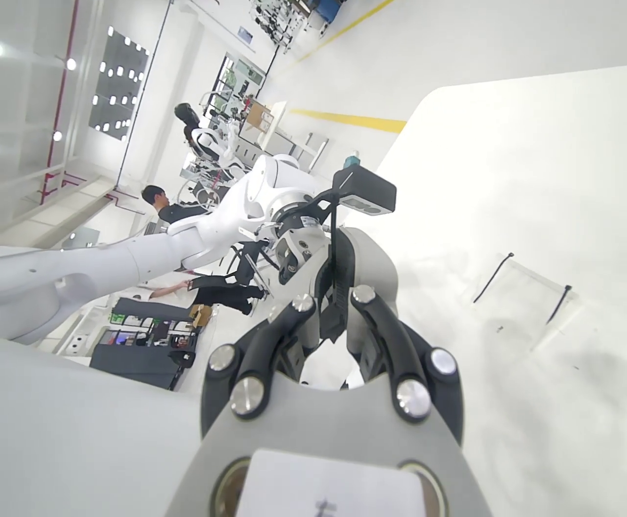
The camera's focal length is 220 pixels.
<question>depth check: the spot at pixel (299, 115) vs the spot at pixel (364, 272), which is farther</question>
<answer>the spot at pixel (299, 115)</answer>
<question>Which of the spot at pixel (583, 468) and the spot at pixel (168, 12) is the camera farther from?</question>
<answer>the spot at pixel (168, 12)</answer>
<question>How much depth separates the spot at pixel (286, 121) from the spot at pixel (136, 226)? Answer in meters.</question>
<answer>1.12 m</answer>
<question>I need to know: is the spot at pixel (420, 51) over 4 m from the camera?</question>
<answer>no</answer>
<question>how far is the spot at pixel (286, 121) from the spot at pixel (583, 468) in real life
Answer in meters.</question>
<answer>5.19 m</answer>
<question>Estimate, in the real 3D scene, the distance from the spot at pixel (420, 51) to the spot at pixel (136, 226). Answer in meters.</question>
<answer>6.97 m</answer>
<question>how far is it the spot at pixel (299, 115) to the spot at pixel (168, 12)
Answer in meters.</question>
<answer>4.29 m</answer>
